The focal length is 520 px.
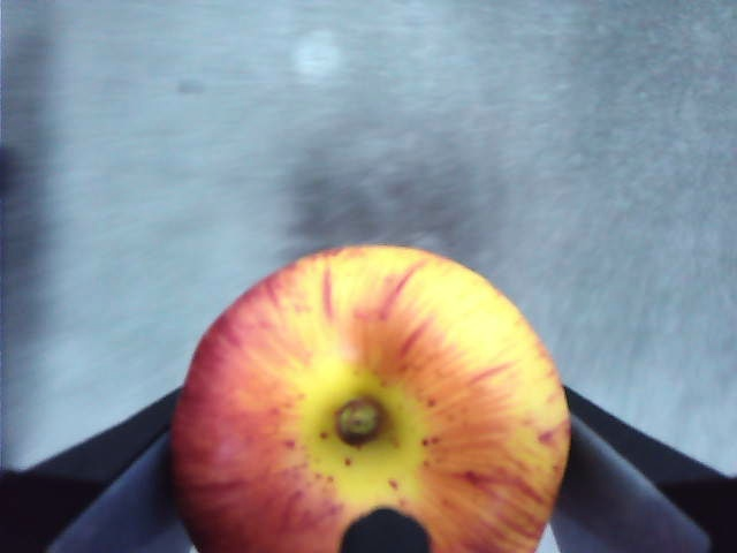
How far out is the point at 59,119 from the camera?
166 mm

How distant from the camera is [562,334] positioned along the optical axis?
0.497 ft

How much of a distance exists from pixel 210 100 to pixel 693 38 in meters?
0.141

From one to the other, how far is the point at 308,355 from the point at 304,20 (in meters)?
0.117

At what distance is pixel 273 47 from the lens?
158 mm

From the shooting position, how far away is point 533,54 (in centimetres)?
15.0

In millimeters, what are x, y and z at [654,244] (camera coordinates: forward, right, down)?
(148, 78, -9)

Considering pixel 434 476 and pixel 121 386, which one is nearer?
pixel 434 476

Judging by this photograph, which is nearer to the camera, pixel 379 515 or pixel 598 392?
pixel 379 515

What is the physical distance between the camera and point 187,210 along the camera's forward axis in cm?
16.2

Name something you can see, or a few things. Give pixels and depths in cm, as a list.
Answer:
- apple [369,403]: 8.2 cm

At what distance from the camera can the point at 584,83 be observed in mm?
149

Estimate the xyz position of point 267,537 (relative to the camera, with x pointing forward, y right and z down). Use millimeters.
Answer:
(76, -16, 38)

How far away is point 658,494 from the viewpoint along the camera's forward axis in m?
0.082

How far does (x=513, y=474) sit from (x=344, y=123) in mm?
113

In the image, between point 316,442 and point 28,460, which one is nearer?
point 316,442

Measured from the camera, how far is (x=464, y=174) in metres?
0.153

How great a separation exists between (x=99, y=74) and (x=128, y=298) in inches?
2.81
